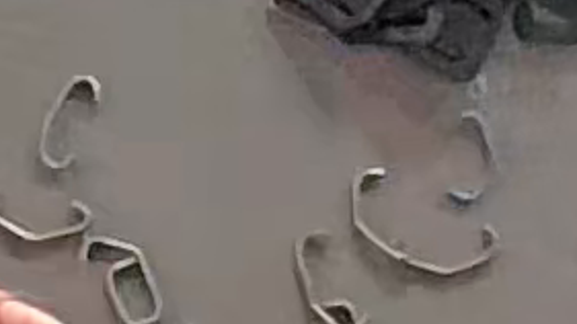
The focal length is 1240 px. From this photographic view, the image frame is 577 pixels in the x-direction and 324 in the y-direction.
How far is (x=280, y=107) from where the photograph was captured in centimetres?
45.8

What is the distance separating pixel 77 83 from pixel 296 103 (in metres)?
0.081

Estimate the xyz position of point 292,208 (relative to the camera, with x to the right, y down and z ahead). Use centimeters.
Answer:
(0.1, 1.7, 45.2)

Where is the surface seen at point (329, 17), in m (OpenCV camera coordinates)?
(0.015, -0.054, 0.463)

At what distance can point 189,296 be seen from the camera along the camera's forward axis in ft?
1.444

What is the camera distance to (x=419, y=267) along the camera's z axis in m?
0.453

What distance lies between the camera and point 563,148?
1.539 ft

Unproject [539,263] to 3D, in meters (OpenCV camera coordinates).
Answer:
(0.089, 0.036, 0.460)

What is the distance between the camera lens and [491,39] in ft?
1.537

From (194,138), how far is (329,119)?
0.050m

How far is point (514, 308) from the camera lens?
45.6cm

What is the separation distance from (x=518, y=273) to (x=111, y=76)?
0.162m

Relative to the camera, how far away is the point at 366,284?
0.450 meters

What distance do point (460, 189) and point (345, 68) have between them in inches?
2.36

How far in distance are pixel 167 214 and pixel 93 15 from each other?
0.261ft

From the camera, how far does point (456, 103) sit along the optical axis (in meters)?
0.465

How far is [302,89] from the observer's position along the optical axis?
0.459 meters

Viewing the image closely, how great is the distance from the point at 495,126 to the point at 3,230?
183mm
